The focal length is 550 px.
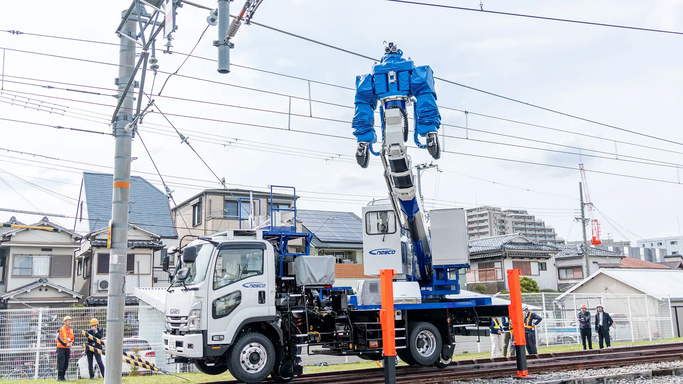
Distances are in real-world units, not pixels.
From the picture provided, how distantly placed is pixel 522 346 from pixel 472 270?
3271cm

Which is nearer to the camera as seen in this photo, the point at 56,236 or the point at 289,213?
the point at 289,213

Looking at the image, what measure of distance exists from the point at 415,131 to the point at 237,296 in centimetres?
477

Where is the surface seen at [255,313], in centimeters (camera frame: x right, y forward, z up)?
(-170, 1085, -242)

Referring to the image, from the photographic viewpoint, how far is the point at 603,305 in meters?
25.5

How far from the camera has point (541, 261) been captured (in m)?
43.3

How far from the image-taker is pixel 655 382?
34.9ft

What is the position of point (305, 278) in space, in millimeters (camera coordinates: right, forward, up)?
(-765, 11570, -1842)

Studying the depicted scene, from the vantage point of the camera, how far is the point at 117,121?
1026cm

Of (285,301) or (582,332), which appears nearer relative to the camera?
(285,301)

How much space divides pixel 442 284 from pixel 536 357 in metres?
3.59

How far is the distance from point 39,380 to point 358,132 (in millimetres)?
9903

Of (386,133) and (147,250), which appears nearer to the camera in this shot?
(386,133)

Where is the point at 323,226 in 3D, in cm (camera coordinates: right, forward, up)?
(-120, 3725, -236)

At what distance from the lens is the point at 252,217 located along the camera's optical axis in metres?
12.5

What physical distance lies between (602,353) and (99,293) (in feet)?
82.0

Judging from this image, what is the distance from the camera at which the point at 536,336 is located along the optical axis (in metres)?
20.9

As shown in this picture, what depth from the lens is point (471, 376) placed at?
11.6 metres

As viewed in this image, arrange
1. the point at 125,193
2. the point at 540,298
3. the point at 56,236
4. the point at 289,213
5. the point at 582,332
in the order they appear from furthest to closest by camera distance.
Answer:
the point at 56,236, the point at 540,298, the point at 582,332, the point at 289,213, the point at 125,193

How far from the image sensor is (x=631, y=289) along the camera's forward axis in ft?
94.7

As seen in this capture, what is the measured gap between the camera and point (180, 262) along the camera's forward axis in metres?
11.8

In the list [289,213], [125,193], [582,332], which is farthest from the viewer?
[582,332]

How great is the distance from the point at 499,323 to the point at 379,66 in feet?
23.1
